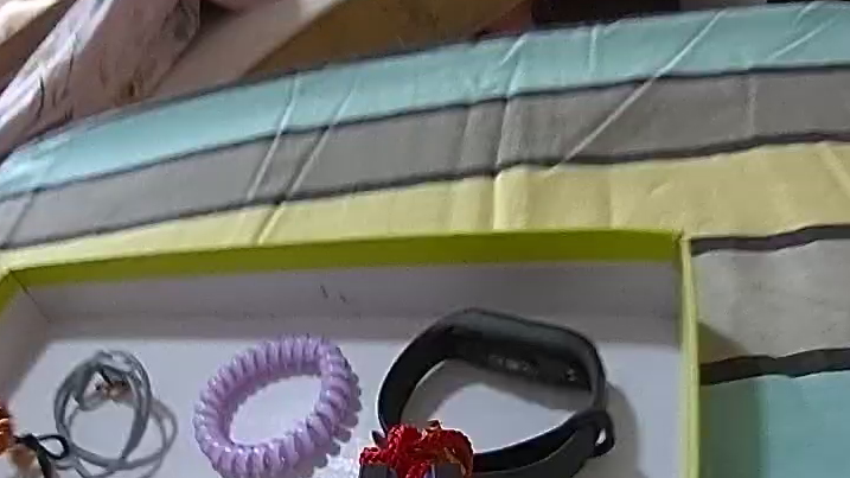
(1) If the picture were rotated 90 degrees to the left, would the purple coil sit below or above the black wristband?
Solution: below
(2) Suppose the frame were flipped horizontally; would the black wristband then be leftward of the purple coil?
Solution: yes
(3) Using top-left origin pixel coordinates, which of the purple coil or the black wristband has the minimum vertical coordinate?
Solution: the black wristband
